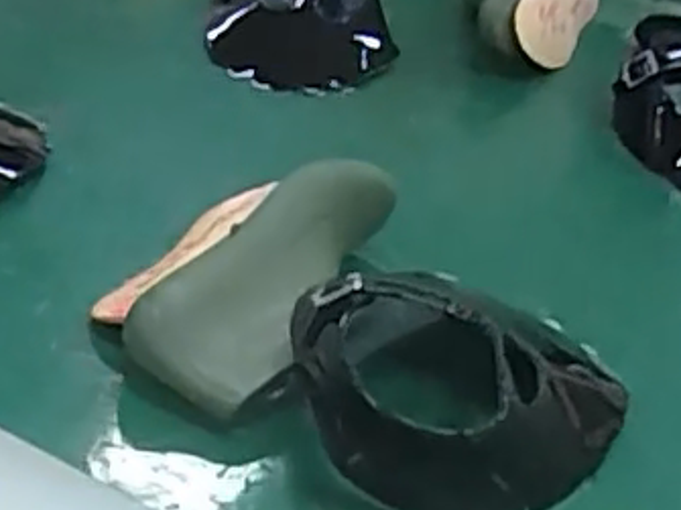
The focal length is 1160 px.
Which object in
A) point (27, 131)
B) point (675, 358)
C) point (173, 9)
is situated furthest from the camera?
point (173, 9)

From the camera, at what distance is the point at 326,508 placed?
49.7cm

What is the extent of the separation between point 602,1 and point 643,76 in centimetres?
25.9

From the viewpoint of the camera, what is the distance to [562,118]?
839 mm

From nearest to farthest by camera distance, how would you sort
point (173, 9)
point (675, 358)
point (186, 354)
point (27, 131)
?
point (186, 354) → point (675, 358) → point (27, 131) → point (173, 9)

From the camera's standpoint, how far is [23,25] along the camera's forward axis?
982 mm

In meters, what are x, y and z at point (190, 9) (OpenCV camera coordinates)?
(-0.119, -0.196, 0.911)

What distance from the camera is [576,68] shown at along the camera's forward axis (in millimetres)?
900

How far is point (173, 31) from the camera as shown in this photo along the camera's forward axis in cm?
89.8

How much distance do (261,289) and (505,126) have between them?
1.122 ft

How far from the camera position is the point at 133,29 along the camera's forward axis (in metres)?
0.942

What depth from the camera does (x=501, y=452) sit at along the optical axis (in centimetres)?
55.4

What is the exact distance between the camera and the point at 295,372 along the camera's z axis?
53.1 cm

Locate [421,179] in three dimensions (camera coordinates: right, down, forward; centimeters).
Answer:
(5.1, -4.8, 75.3)

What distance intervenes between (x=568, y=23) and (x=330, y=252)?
0.386m

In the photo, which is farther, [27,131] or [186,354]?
[27,131]

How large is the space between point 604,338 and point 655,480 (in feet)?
0.305

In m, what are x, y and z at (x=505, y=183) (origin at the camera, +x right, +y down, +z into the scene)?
(0.104, -0.046, 0.759)

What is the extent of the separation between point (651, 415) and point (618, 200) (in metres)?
0.216

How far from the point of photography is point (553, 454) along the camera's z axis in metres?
0.557

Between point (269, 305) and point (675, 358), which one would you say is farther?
point (675, 358)

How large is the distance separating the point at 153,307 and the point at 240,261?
47 mm
